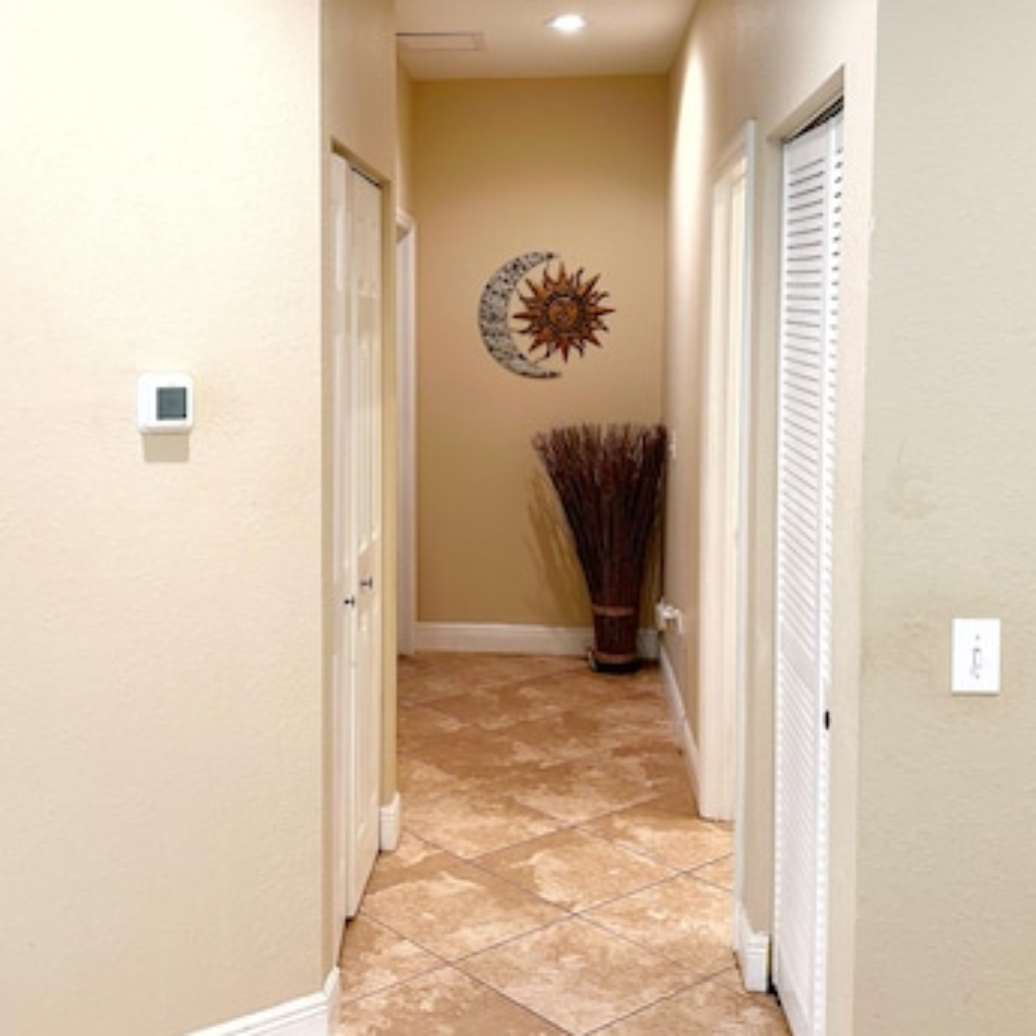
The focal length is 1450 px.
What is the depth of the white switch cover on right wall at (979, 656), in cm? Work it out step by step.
Endpoints: (976, 618), (975, 695)
True span ≈ 10.8 cm
Apparent span = √((976 - 975)² + (695 - 618)²) = 77 px
Distance = focal length × true span / apparent span = 1450 × 10.8 / 77 = 203.4 cm
